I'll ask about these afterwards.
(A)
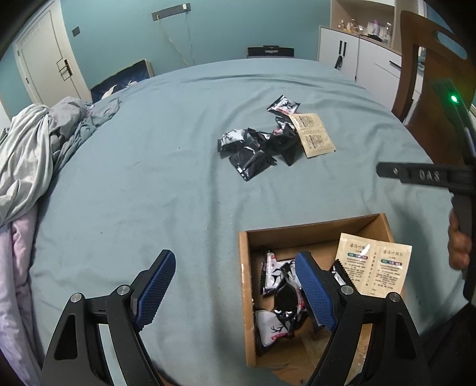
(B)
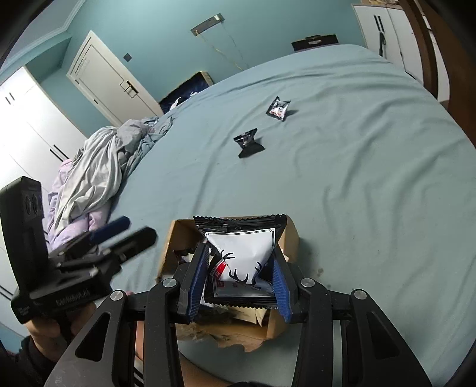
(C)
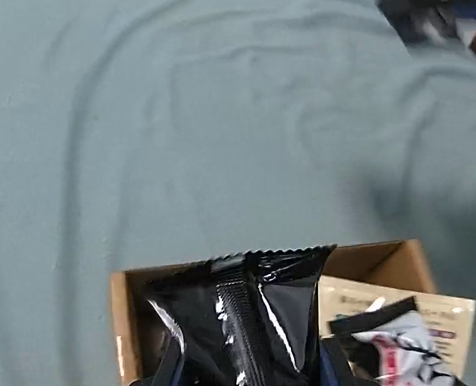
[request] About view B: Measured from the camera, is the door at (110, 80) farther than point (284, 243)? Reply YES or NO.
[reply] YES
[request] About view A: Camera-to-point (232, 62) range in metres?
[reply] 0.677
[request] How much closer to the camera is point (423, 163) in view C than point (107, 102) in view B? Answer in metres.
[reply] 1.484
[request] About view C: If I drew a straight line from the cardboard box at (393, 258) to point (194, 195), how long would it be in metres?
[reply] 0.153
